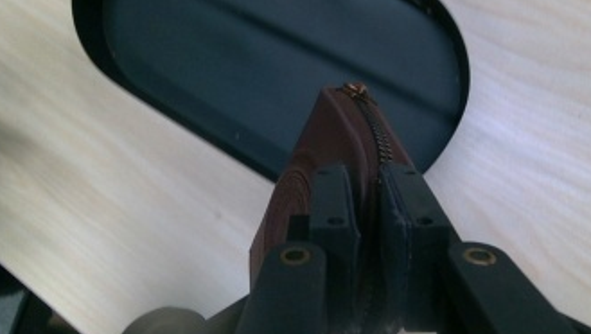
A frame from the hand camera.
- So how far away from us is the tray at (x=218, y=56) in this picture? A rough figure will do.
- about 30 cm
- Pixel (x=229, y=151): less than 70 cm from camera?
- yes
- What's the distance to pixel (x=523, y=90) from the camera position? A rough figure will do.
- about 24 cm
- Tell me how far into the scene pixel (x=448, y=26) sits, measured from the camera. A rough figure will do.
- about 24 cm
- I'm trying to tell which is farther from the camera, pixel (x=216, y=246) or pixel (x=35, y=110).
- pixel (x=35, y=110)
- Say the depth of pixel (x=101, y=254). A rough figure will do.
- about 33 cm
- 50 cm — is pixel (x=128, y=51) closer than that to the camera?
- yes
- Taking depth into account, what's the distance between pixel (x=216, y=246) and the tray at (x=218, y=56)? A rough figure will do.
- about 14 cm
